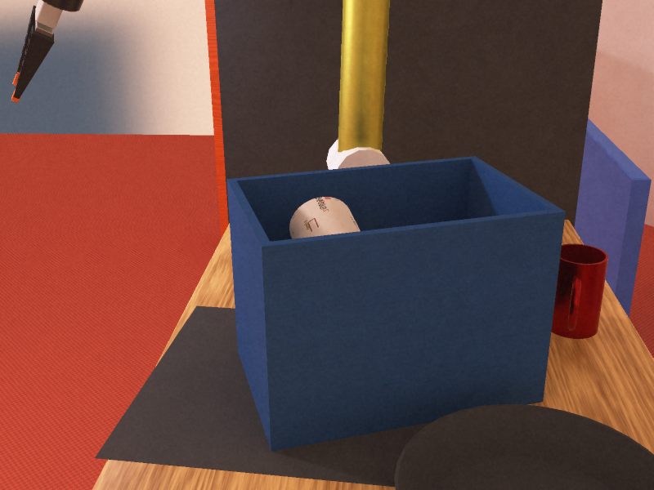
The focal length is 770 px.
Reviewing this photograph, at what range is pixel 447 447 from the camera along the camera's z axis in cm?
72.4

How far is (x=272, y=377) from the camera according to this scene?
0.725 metres

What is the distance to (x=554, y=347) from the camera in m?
0.936

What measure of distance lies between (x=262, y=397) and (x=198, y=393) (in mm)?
109

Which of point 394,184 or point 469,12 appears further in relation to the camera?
point 469,12

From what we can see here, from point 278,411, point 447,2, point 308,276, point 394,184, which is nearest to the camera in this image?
point 308,276

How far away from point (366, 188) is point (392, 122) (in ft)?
1.404

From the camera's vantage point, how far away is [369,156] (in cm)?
110.9

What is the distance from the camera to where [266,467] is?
0.735 m

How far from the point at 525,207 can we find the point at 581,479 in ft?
0.900

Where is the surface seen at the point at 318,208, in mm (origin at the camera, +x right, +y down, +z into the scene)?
(-9, -39, 814)

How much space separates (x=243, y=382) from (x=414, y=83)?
62.2 centimetres

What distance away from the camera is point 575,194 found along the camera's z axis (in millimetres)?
1314

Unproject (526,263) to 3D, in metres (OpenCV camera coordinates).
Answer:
(0.197, 0.018, 0.755)

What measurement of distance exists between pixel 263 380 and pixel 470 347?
0.211 meters

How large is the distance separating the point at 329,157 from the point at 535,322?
0.495 meters

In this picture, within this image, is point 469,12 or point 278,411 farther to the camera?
point 469,12

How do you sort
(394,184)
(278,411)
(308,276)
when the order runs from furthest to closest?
1. (394,184)
2. (278,411)
3. (308,276)

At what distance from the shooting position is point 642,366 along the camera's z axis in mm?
895

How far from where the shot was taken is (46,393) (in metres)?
2.476

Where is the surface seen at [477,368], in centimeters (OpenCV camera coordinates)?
(15.5, 12.7, 78.8)

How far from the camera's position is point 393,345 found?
29.47 inches
